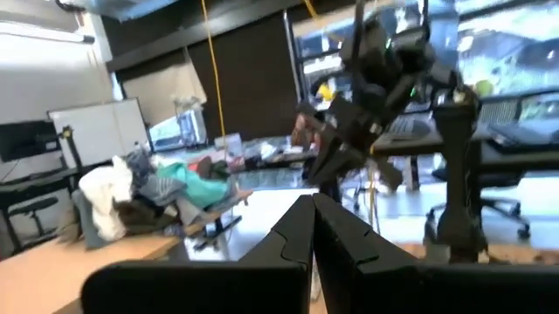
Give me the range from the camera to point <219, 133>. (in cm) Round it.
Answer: 383 centimetres
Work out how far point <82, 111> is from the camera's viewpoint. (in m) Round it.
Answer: 3.48 metres
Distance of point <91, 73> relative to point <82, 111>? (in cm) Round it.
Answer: 70 centimetres
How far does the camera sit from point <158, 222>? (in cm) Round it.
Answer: 118 centimetres
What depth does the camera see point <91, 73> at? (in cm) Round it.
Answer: 385 centimetres
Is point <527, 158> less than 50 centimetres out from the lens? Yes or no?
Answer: No
